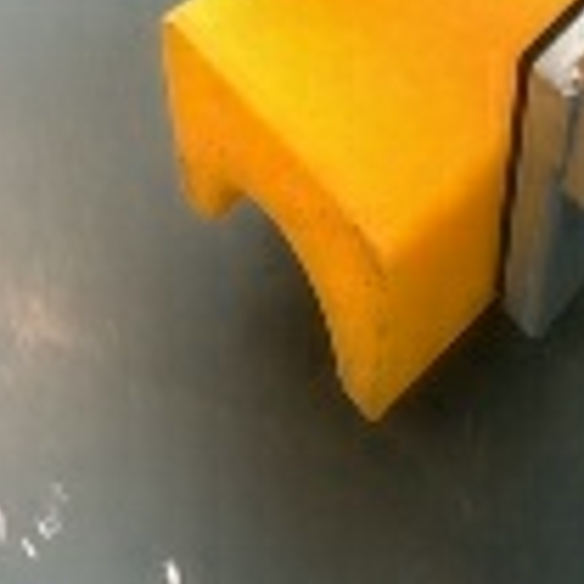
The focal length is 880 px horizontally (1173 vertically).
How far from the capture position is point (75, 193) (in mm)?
168

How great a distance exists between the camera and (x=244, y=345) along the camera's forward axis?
0.151 m

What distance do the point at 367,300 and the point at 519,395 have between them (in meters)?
0.038

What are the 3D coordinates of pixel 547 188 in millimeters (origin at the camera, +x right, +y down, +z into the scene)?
(36, -11, 120)

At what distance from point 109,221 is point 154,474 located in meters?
0.041

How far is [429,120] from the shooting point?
126 mm

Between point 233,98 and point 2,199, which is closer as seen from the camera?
point 233,98

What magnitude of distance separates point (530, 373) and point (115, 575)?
0.071m

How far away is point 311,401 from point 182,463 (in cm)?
2.2

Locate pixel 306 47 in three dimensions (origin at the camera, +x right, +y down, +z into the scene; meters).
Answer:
(0.002, -0.028, 0.134)

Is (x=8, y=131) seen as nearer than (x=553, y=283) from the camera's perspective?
No

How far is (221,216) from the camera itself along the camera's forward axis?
16.5 cm

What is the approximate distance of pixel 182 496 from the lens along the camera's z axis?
13.7 cm

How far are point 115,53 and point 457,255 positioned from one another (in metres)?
0.091

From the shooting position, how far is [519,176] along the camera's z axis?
0.410 ft

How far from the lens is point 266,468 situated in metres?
0.139

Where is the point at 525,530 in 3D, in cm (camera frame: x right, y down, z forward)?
(3.6, 2.8, 13.3)

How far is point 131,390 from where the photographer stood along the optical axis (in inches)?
5.78

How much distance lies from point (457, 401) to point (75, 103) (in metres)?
0.089

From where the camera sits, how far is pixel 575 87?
0.364 feet
